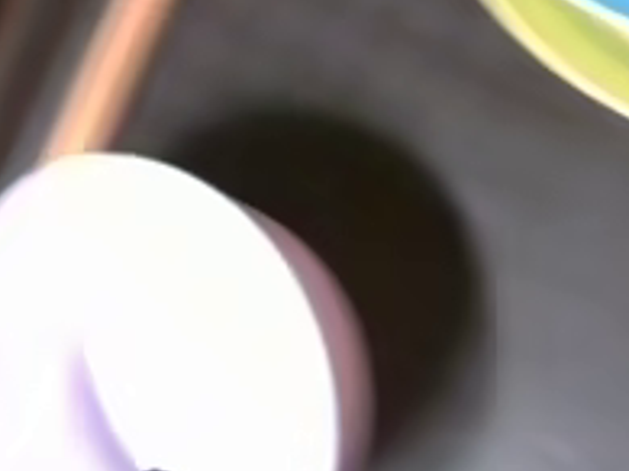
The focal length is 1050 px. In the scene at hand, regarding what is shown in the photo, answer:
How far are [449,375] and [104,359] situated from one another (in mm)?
105

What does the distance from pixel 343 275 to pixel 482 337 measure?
0.124ft

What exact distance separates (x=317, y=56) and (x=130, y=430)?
0.404 ft

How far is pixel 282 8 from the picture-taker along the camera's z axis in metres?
0.286

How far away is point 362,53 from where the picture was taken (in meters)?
0.276

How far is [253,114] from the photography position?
0.291 metres

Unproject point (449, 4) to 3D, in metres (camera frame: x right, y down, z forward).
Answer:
(0.032, -0.056, 0.266)

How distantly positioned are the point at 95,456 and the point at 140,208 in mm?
90

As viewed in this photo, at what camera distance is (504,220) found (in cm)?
26.2

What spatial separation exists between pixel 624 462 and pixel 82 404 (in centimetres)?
14.9

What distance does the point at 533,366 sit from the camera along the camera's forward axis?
0.261 meters

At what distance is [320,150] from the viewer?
28.3 cm

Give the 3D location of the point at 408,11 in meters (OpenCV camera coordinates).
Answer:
(0.022, -0.056, 0.270)

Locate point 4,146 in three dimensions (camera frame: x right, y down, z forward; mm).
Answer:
(-101, -29, 332)

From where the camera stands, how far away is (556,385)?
10.20 inches

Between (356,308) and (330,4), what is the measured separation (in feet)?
0.260

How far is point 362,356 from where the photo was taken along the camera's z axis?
0.916 feet

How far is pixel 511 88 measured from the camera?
0.855ft
